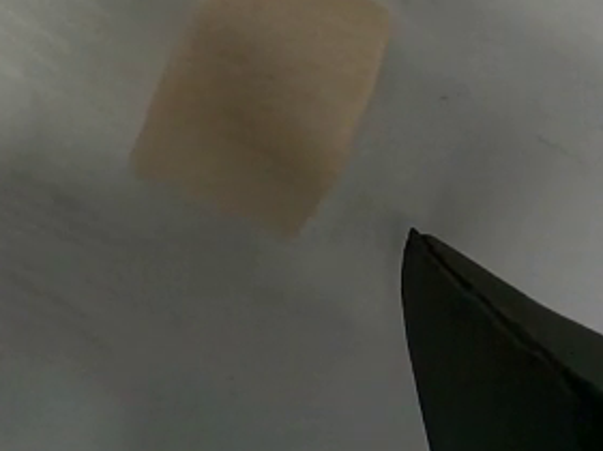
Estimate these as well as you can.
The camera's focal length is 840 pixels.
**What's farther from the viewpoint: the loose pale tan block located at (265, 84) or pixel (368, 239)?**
Pixel (368, 239) sits farther back.

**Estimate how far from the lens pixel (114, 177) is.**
Roughly 0.149 meters from the viewpoint.

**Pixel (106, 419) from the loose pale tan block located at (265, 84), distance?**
Somewhere around 0.090 meters.

